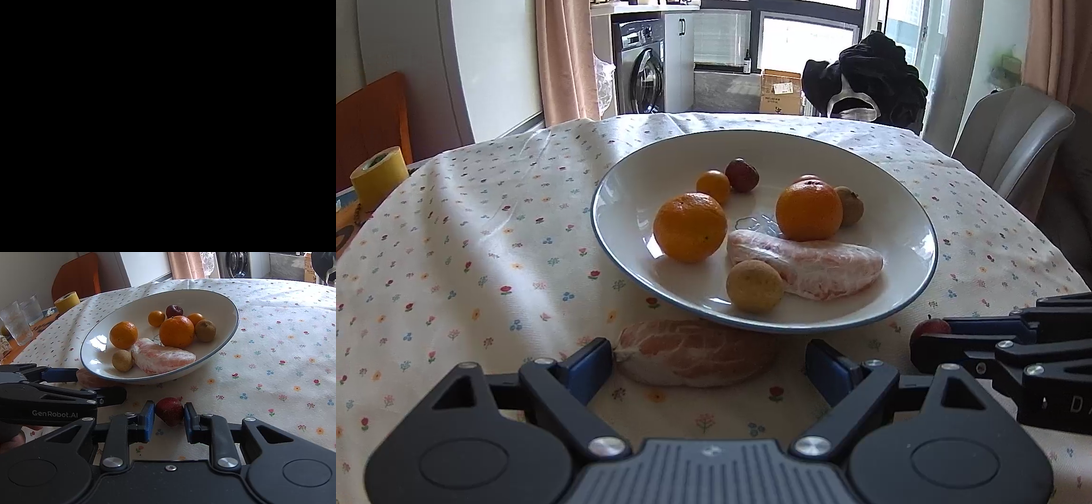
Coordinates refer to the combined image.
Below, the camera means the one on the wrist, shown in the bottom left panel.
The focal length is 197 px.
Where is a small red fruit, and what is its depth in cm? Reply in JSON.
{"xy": [170, 411], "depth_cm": 12.8}
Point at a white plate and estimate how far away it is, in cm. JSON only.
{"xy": [228, 305], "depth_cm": 23.8}
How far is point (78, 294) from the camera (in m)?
1.08
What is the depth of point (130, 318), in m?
0.31
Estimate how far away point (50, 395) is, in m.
0.12
